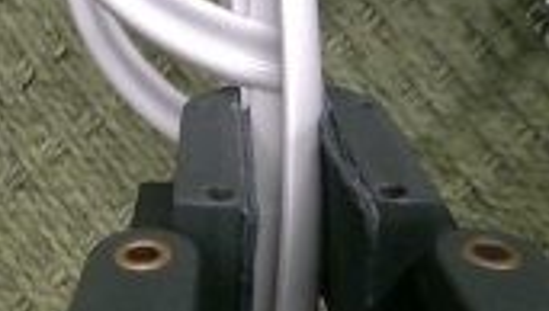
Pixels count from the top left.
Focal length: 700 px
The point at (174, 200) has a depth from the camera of 78 mm.
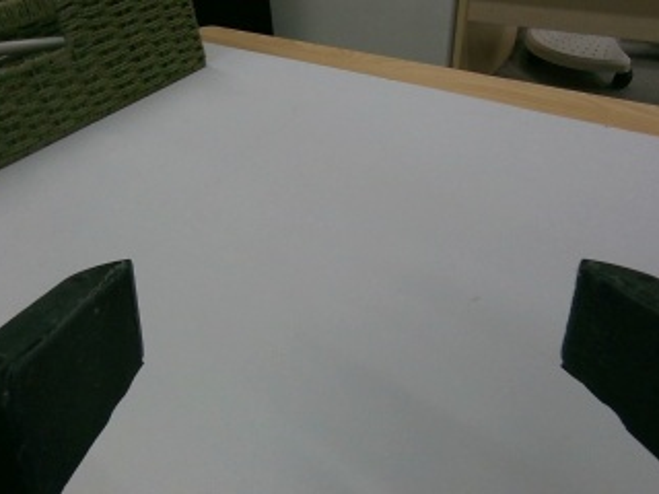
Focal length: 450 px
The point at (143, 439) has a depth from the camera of 204 mm.
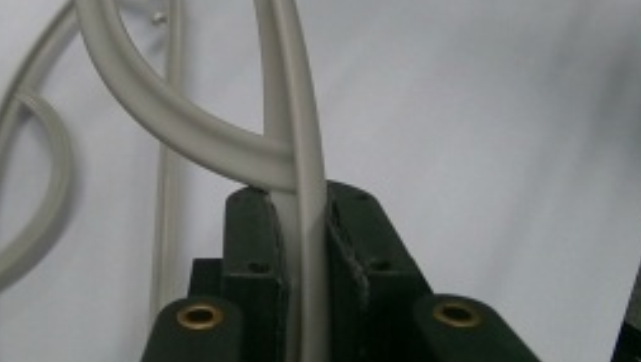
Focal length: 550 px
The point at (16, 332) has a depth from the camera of 225 mm.
